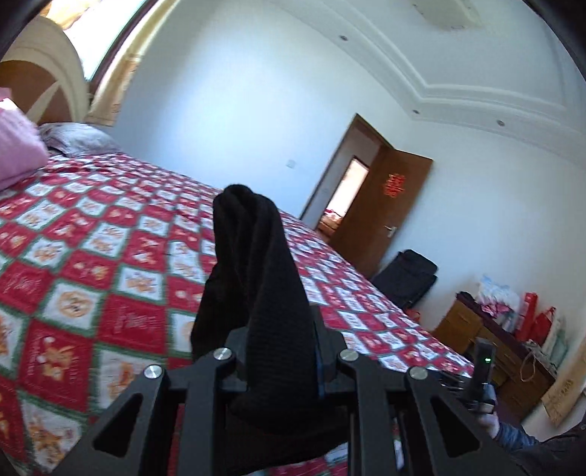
What distance separates point x=275, y=120 from the camera? Use a full sentence.
=> The distance between the camera and point x=275, y=120 comes out to 2.27 metres.
Tell me the distance from the camera to point x=432, y=308. Use a full sentence.
=> Judging by eye, point x=432, y=308 is 2.01 metres from the camera.
Relative to the camera, is point x=176, y=291 nearer than point x=437, y=109? Return a boolean.
=> True
